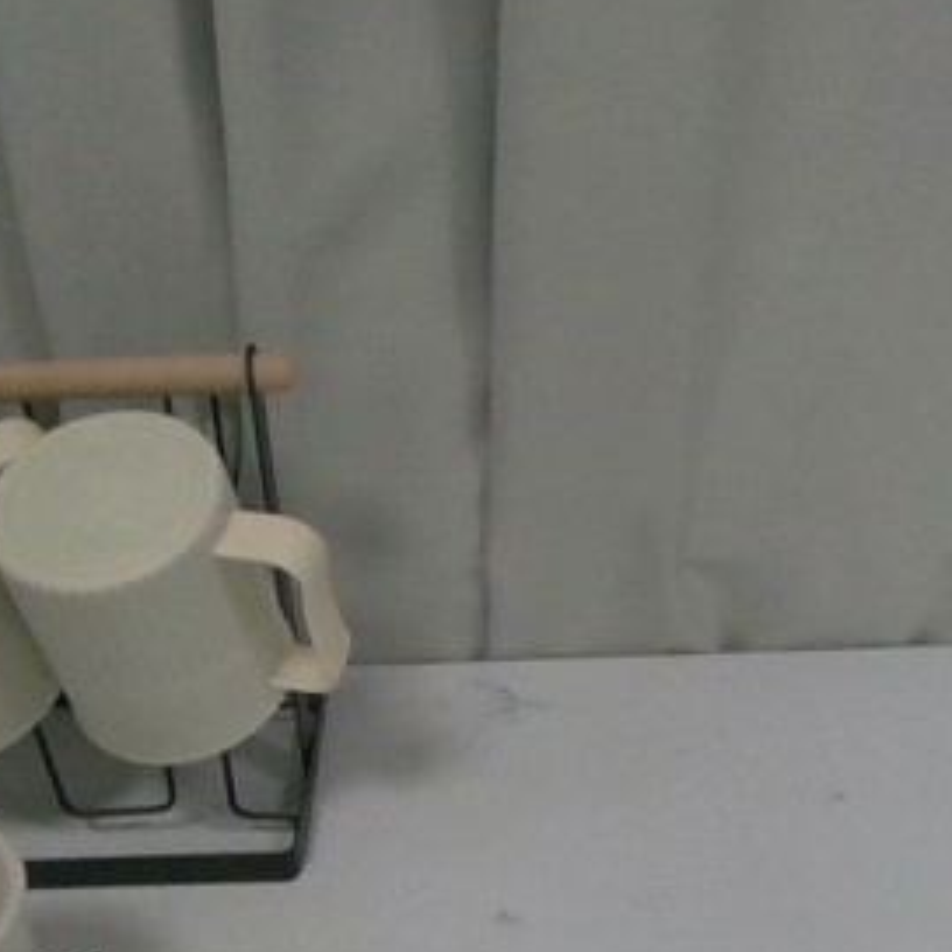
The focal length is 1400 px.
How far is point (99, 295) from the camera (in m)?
0.509
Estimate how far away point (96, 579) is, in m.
0.410
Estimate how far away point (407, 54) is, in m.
0.467
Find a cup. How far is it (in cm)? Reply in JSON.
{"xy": [138, 568], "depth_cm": 41.2}
